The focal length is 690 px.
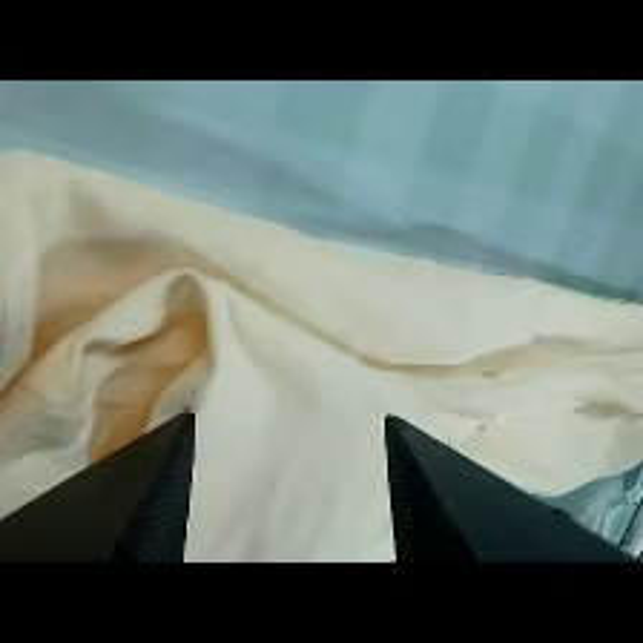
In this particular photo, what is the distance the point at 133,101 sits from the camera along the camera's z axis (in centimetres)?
17.9

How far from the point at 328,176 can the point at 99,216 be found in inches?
3.53

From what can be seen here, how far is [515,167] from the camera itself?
32.2 centimetres

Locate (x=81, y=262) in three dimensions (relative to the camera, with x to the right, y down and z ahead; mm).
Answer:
(-58, -19, 183)

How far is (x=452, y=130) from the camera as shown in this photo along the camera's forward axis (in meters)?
0.277

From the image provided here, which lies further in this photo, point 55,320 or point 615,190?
point 615,190

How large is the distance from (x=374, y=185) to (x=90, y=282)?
0.118m

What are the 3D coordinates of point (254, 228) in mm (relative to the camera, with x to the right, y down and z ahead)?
(-15, -34, 225)

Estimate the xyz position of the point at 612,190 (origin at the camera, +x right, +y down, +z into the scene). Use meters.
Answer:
(0.185, -0.084, 0.408)

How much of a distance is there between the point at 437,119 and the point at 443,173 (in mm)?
25

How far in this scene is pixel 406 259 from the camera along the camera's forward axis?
0.290 meters

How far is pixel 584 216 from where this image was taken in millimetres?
395

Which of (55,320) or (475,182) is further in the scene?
(475,182)

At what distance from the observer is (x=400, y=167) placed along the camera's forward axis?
26.5 cm

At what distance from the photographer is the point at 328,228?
0.252 metres

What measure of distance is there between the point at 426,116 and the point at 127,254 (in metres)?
0.133

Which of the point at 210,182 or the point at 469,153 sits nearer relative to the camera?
the point at 210,182

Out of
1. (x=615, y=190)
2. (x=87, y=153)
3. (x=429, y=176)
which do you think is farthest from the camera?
(x=615, y=190)

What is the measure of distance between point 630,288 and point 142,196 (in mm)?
417

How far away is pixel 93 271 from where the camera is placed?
0.613ft

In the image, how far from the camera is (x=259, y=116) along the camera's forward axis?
0.686ft

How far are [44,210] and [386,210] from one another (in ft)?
0.458

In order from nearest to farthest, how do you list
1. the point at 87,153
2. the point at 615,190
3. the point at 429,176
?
the point at 87,153, the point at 429,176, the point at 615,190
